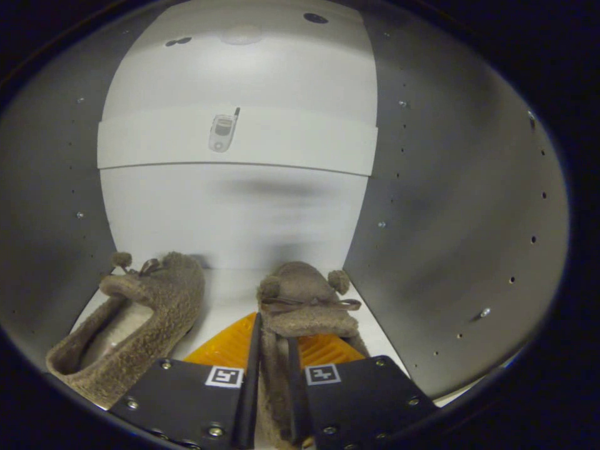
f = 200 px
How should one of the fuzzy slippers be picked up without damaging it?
Grip it gently, avoiding the pom-poms.
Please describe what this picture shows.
A wide-angle view shows a gripper with black jaws and orange parts at a fuzzy brown slipper, with another such slipper to the left and a white surface bearing a picture of a mobile phone beyond them, between grey panels.
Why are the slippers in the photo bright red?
The slippers are not bright red; they are brown.
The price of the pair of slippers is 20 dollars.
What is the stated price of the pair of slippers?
20 dollars
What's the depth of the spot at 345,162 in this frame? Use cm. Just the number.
21.9
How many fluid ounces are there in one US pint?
16 US fluid ounces
